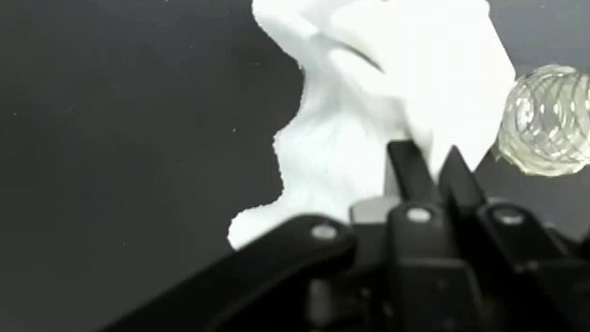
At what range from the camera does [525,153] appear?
1.079 feet

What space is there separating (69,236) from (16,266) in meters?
0.03

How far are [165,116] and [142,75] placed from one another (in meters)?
0.03

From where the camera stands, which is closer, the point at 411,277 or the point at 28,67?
the point at 411,277

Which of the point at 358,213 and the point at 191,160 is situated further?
the point at 191,160

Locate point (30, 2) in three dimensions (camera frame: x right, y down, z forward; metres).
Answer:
(-0.144, -0.089, 0.366)

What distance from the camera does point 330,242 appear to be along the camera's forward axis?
0.12 meters

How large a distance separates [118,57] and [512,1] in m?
0.23

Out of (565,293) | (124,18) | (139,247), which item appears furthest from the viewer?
(139,247)

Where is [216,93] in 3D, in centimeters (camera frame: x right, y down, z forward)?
(-4.4, -4.2, 38.5)

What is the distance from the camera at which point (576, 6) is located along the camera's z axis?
0.40 m

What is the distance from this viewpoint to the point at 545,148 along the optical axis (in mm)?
317

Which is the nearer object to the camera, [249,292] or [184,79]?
[249,292]

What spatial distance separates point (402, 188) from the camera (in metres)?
0.15

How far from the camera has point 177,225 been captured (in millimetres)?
398

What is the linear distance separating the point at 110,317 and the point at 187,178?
0.307 ft

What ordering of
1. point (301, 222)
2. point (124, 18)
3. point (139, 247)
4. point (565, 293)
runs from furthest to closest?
point (139, 247)
point (124, 18)
point (301, 222)
point (565, 293)

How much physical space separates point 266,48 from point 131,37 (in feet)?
0.25

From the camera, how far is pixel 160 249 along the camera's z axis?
0.40 metres

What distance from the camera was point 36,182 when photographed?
386mm

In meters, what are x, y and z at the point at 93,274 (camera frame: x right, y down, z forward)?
(-0.116, 0.062, 0.400)

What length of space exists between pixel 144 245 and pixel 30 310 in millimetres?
75

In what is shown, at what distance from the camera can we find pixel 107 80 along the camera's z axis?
0.38m
